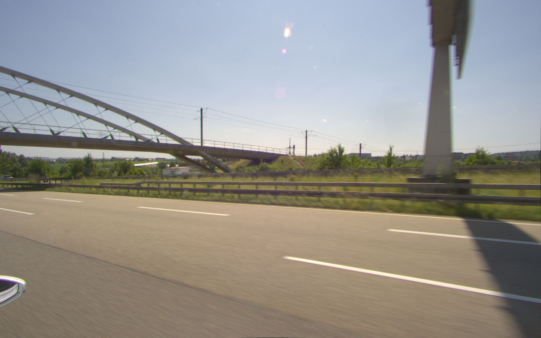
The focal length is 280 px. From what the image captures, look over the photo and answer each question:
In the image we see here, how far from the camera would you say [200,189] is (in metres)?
18.5

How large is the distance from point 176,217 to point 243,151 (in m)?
44.9

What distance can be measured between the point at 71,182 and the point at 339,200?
99.8 feet

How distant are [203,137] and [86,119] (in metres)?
19.0

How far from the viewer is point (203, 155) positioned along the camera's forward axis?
49.3 m

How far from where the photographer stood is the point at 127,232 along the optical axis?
7.52 meters

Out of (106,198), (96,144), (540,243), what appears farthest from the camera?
(96,144)

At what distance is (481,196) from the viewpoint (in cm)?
1249

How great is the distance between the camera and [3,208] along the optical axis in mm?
13411

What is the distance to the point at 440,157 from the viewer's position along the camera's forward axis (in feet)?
43.0

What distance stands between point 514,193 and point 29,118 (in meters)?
53.7

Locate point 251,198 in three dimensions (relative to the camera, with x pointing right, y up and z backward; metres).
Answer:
(-1.16, -1.38, -16.40)

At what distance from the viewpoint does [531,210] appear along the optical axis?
10.3 m

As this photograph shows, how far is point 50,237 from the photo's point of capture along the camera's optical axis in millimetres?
6886

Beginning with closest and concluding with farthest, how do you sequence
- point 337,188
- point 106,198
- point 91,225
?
point 91,225 → point 337,188 → point 106,198

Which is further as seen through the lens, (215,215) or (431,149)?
(431,149)

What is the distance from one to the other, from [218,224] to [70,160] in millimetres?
81148

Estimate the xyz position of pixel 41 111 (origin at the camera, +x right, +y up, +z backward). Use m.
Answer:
(-27.53, 7.25, -33.27)

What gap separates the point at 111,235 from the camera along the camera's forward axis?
7.20m

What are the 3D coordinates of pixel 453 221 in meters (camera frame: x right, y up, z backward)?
(6.30, -1.57, -9.53)

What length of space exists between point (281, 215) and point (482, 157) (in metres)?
31.8

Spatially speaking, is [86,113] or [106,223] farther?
[86,113]
